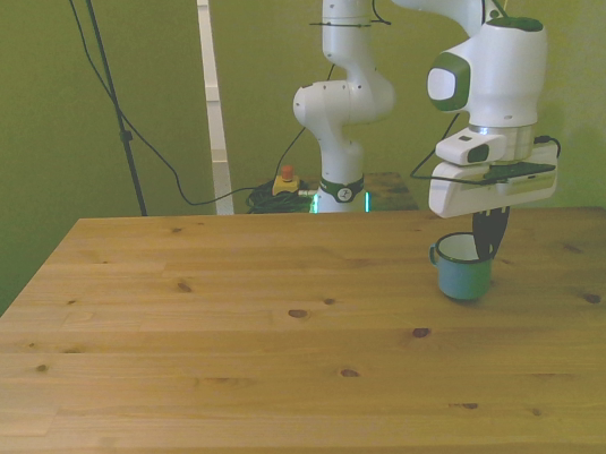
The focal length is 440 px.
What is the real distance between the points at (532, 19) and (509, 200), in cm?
24.1
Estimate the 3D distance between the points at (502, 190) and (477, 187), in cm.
4.4
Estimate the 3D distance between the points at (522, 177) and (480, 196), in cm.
7.0
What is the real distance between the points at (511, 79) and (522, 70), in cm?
1.6
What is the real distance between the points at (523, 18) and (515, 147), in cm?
16.2
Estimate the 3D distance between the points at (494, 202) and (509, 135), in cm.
10.4
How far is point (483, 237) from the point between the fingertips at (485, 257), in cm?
4.7
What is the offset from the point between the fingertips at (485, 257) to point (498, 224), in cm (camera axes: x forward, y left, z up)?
-3.3, -0.5, 5.1
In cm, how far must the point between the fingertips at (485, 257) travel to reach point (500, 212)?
8.1
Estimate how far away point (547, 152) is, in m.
0.64
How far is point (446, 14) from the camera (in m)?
0.76
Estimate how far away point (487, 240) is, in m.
0.69
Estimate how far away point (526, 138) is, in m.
0.60
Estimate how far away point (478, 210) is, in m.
0.67
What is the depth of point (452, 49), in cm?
65.0
